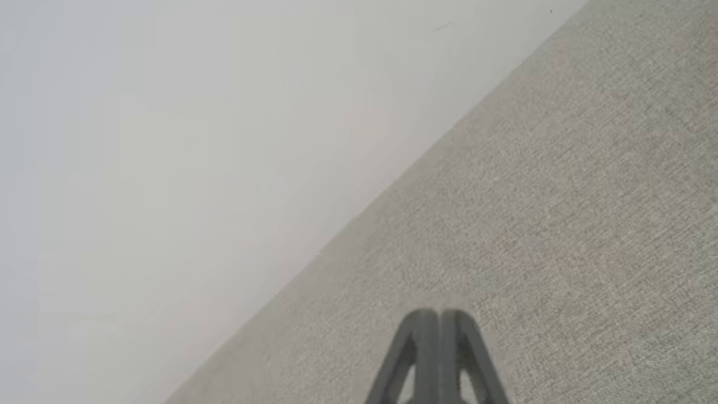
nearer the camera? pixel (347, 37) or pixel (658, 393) pixel (658, 393)
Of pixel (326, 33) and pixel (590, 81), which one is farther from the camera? pixel (326, 33)
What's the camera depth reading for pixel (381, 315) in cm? 32.4 cm
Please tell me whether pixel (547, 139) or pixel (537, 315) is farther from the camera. pixel (547, 139)
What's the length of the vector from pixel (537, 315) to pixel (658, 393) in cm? 6.2 cm
